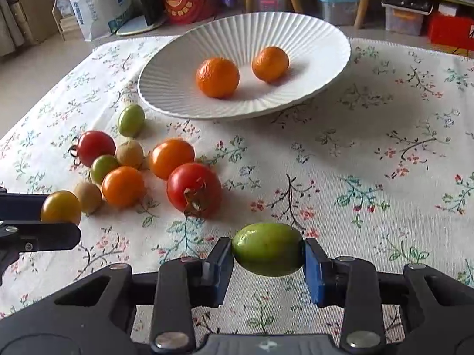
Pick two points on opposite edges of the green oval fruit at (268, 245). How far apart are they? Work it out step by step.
Physical size ~ 2.3 cm
Edge pixels: (268, 222), (268, 276)
Size in pixels = 276 - 222 = 54 px
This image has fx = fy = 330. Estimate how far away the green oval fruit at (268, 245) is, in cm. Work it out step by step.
Depth = focal length * physical size / size in pixels = 330 * 2.3 / 54 = 14.1 cm
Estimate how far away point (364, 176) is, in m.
0.236
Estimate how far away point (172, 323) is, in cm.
6.3
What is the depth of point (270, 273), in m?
0.133
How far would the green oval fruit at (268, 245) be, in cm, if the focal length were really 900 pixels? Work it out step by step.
Depth = focal length * physical size / size in pixels = 900 * 2.3 / 54 = 38.3 cm
